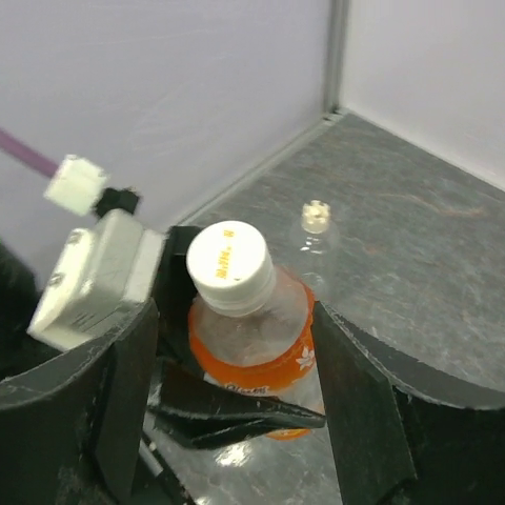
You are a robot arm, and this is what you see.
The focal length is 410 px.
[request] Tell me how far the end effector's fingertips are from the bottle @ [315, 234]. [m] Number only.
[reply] 0.381
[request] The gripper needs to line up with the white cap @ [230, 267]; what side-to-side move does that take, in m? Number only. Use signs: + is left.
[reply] 0.001
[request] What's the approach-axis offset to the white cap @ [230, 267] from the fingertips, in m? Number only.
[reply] 0.009
